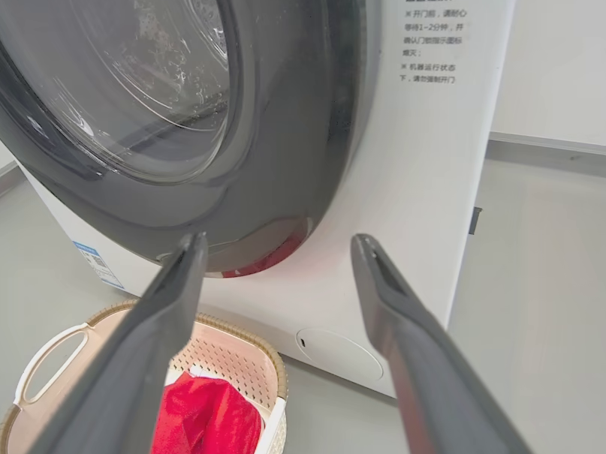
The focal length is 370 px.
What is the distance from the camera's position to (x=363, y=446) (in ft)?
1.464

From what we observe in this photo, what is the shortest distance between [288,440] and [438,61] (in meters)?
0.442

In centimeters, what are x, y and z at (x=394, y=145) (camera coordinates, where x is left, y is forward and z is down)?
(-5.3, 22.1, -4.8)

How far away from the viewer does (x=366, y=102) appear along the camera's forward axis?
0.210m

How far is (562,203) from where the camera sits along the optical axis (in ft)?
2.387

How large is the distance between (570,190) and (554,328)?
1.119 ft

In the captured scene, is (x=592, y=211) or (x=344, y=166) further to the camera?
(x=592, y=211)

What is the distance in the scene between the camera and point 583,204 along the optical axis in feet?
2.361

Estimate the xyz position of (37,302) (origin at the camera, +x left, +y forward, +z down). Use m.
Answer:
(0.506, 0.656, 0.145)

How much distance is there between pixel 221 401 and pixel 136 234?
0.631 ft

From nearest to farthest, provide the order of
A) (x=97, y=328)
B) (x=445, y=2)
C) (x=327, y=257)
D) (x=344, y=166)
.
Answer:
1. (x=445, y=2)
2. (x=344, y=166)
3. (x=327, y=257)
4. (x=97, y=328)

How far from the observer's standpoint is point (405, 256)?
279 millimetres

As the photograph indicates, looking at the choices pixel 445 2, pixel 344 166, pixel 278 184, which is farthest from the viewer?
pixel 278 184

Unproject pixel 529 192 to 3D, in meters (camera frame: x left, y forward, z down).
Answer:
(-0.437, 0.758, -0.068)

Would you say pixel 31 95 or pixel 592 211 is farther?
pixel 592 211

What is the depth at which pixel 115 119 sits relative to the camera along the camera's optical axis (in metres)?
0.372

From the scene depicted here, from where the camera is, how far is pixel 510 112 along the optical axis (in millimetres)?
728

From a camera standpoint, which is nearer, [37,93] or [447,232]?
[447,232]

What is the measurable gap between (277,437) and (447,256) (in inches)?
8.70

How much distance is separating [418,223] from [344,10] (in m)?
0.145

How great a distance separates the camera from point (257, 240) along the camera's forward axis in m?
0.278

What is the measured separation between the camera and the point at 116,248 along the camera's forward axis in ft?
1.655

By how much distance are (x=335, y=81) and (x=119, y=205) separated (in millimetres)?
284
